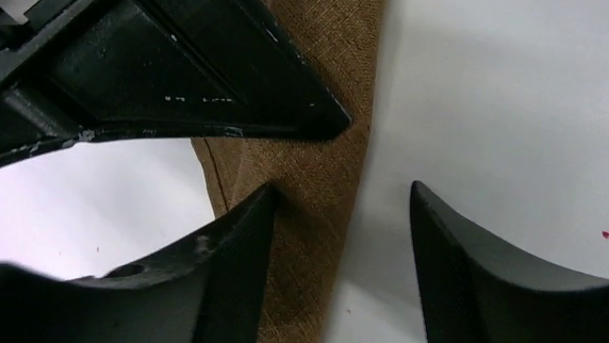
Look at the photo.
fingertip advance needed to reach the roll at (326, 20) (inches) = 1.8
